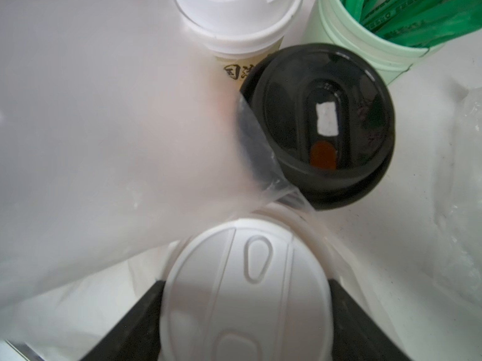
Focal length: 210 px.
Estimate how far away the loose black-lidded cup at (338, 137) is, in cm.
10.2
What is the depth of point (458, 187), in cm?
29.4
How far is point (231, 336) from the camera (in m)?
0.078
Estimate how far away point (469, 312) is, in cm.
26.7
